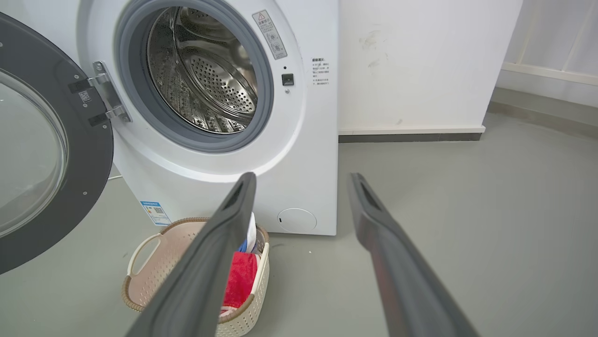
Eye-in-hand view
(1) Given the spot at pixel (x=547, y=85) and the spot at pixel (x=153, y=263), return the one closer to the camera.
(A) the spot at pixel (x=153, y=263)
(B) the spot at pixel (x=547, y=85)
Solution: A
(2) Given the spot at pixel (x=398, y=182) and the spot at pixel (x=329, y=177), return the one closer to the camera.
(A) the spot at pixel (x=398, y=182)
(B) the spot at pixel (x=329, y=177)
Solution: B
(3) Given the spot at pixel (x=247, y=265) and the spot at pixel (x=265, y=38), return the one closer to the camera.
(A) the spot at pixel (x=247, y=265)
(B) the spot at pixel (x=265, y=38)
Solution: B
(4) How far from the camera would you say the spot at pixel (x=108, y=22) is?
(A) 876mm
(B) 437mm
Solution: B
